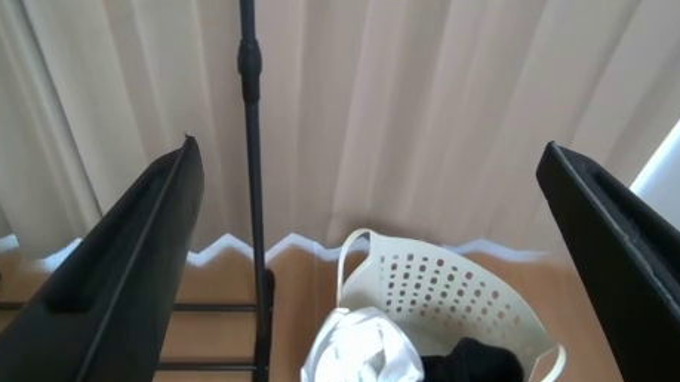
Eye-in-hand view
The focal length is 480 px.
Operator: How long would a straight line from pixel (612, 54) to pixel (43, 157) be, in cm? Return JSON.
Robot: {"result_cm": 131}
Operator: Report the depth value at pixel (445, 338). Use cm. Return JSON.
Robot: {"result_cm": 128}
Operator: Can you see whether pixel (612, 54) or pixel (43, 157) is farther from the camera? Return JSON.
Robot: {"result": "pixel (43, 157)"}
Operator: is pixel (104, 88) closer than 60 cm to the camera
Return JSON.
Robot: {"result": false}
Operator: quick q: pixel (428, 94) farther from cam than pixel (48, 197)? Return JSON.
Robot: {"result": false}
Operator: What's the z-distance of pixel (257, 265) from the camera, in cm? Return JSON.
Robot: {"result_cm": 101}
